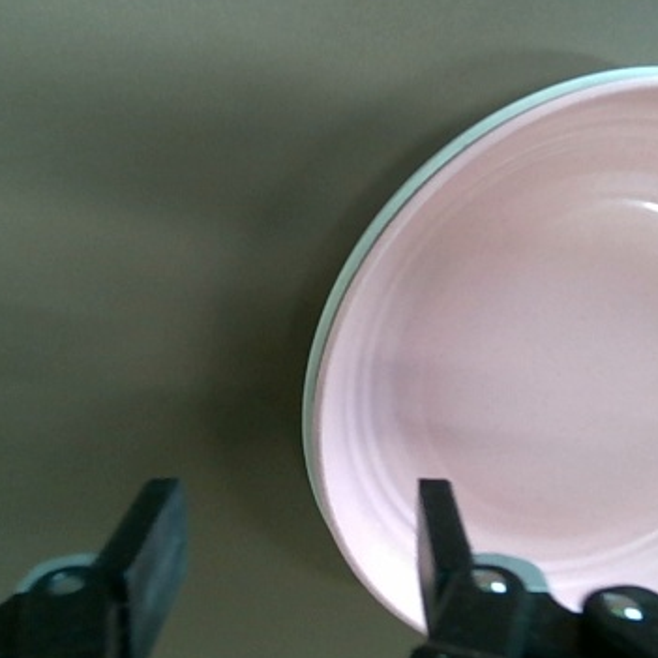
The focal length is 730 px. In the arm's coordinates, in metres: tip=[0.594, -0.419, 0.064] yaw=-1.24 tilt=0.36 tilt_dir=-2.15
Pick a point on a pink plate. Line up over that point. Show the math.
Pink plate: at (619, 329)
Going straight down, the gripper lands at: (258, 362)
Gap right in the picture ≈ 0.122 m
Gap up in the picture ≈ -0.001 m
Picture right, in the arm's axes = (cos(yaw), sin(yaw)) = (cos(-1.24), sin(-1.24)) = (0.325, -0.946)
Picture up, in the arm's axes = (-sin(yaw), cos(yaw)) = (0.946, 0.325)
Move = gap right × picture right + gap up × picture up = 0.122 × (0.325, -0.946) + (-0.001) × (0.946, 0.325) = (0.039, -0.116) m
Goal = tip + move = (0.594, -0.419) + (0.039, -0.116) = (0.633, -0.535) m
Distance to move = √(0.039² + (-0.116)²) = 0.122 m
Lined up already (within 0.02 m)? 0.122 ≥ 0.02, so no
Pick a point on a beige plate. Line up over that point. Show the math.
Beige plate: at (342, 319)
Going straight down, the gripper lands at: (258, 362)
Gap right in the picture ≈ 0.022 m
Gap up in the picture ≈ 0.024 m
Picture right, in the arm's axes = (cos(yaw), sin(yaw)) = (cos(-1.24), sin(-1.24)) = (0.325, -0.946)
Picture up, in the arm's axes = (-sin(yaw), cos(yaw)) = (0.946, 0.325)
Move = gap right × picture right + gap up × picture up = 0.022 × (0.325, -0.946) + 0.024 × (0.946, 0.325) = (0.030, -0.013) m
Goal = tip + move = (0.594, -0.419) + (0.030, -0.013) = (0.624, -0.432) m
Distance to move = √(0.030² + (-0.013)²) = 0.033 m
Lined up already (within 0.02 m)? 0.033 ≥ 0.02, so no
